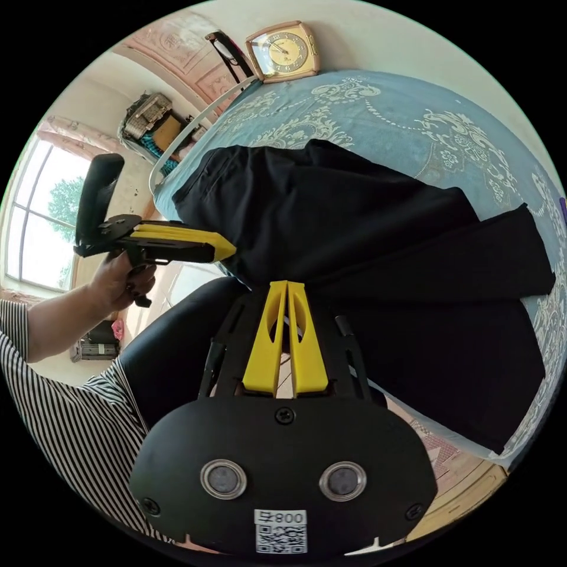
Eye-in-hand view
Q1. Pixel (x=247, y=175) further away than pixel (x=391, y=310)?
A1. yes

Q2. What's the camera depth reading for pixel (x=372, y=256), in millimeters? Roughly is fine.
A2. 143

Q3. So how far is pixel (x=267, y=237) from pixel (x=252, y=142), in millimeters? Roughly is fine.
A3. 267

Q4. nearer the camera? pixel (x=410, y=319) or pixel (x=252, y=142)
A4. pixel (x=410, y=319)

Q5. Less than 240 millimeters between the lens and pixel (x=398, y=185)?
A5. yes

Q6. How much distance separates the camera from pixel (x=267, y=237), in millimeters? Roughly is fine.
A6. 189

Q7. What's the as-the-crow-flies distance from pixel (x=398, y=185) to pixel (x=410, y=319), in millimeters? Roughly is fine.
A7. 142

